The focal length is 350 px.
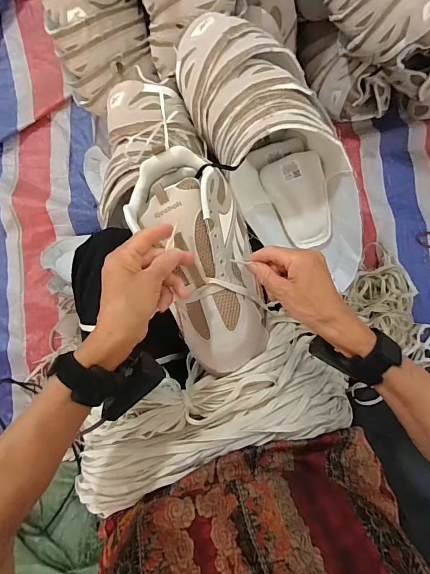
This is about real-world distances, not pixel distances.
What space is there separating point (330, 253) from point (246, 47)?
0.981 ft

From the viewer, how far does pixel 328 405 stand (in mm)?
409

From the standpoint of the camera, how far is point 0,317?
2.593ft

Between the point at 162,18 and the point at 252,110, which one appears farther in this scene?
the point at 162,18

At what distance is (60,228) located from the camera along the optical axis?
2.597 feet

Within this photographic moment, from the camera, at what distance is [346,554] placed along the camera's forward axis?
0.25 metres

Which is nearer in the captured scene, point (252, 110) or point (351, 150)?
point (252, 110)

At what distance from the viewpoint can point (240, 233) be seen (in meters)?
0.44

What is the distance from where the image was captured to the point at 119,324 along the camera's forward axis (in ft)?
1.00

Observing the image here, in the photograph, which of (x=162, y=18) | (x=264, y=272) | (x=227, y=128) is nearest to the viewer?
(x=264, y=272)

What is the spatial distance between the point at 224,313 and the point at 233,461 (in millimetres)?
157

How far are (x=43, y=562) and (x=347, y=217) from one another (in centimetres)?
79.6

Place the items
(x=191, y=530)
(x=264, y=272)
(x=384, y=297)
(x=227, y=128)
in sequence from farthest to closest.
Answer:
(x=384, y=297)
(x=227, y=128)
(x=264, y=272)
(x=191, y=530)

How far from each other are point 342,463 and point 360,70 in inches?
26.08

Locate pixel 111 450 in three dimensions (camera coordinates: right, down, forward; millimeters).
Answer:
(-118, 186, 401)

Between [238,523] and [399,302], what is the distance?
564 millimetres

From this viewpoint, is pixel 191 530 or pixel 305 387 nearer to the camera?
pixel 191 530

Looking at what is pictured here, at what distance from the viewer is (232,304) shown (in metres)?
0.39

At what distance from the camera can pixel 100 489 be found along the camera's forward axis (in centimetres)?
40.7

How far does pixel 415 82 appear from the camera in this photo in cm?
63.7

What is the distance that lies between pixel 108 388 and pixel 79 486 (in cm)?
19.8

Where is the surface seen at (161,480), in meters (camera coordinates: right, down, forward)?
(-0.058, 0.209, 0.383)

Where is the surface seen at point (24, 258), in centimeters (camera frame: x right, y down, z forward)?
(-42.9, -6.4, 79.4)
